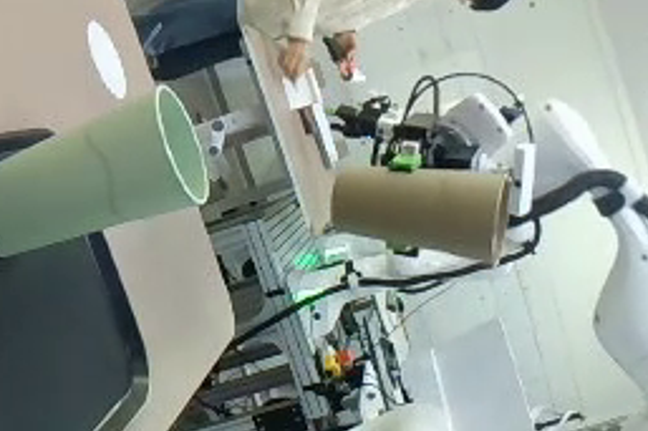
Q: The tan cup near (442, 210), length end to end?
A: 16.6cm
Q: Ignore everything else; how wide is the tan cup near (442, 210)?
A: 6.8cm
